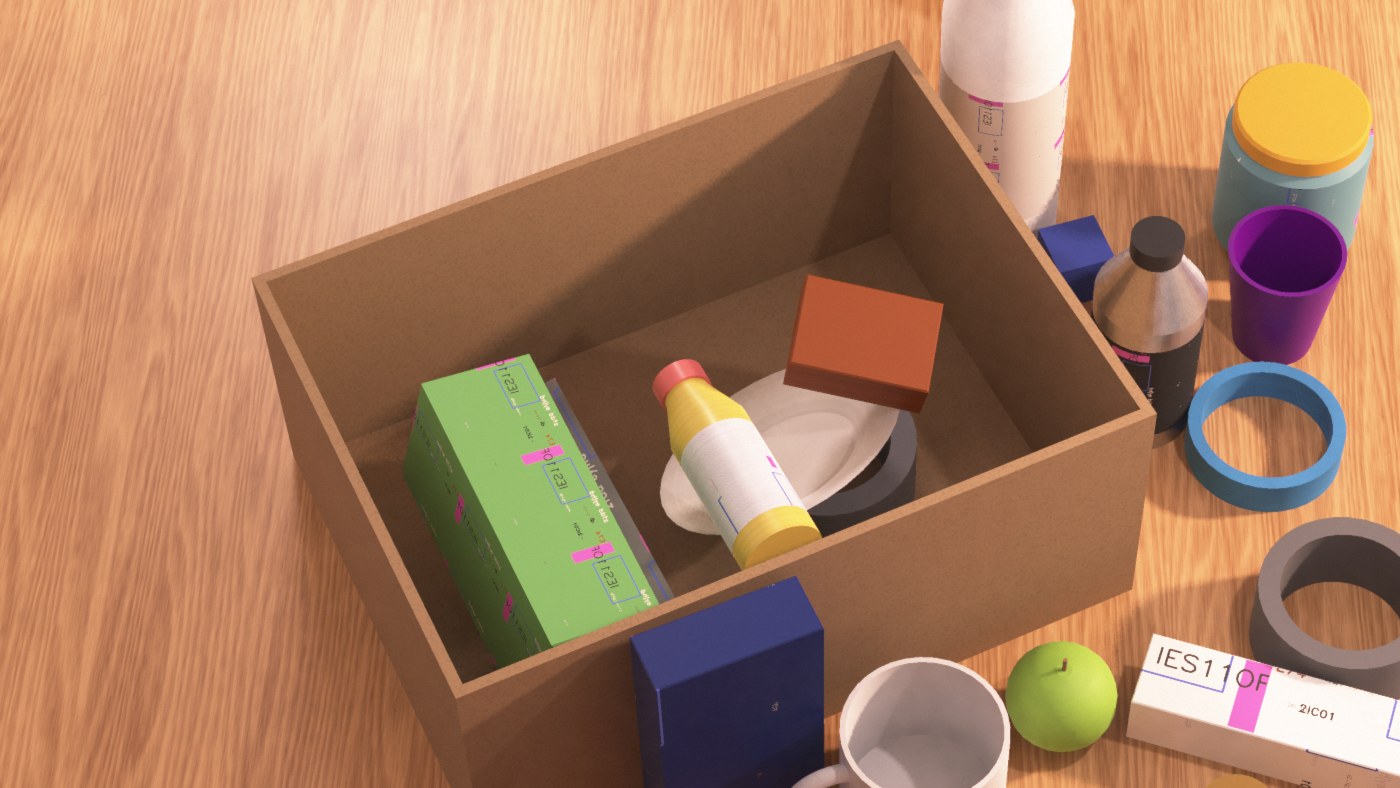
Input: depth of the box seen at <518, 512>
Give it in m.
Output: around 1.65 metres
Input: What depth does the camera see the bottle seen at <1155, 319> at? Give it in m.
Output: around 1.76 metres
Input: Find the depth of the spot at pixel <1183, 683>. Give it in m.
Output: around 1.72 metres
Input: Estimate the camera's range to the spot at pixel <851, 87>. Give it in m.
Output: around 1.83 metres
Input: Is the spot at pixel <1383, 716> in front of the spot at pixel <533, 68>, as seen from the camera?
Output: yes
Input: How far away does the spot at pixel <1129, 89> sit from the point where this was shot? Give it in m.
Output: around 2.03 metres
Input: Find the depth of the spot at pixel <566, 386>. Give it in m.
Output: around 1.90 metres
Input: If I'm looking through this camera, how far away is the spot at pixel <1290, 70>? Give it in m.
Output: around 1.89 metres
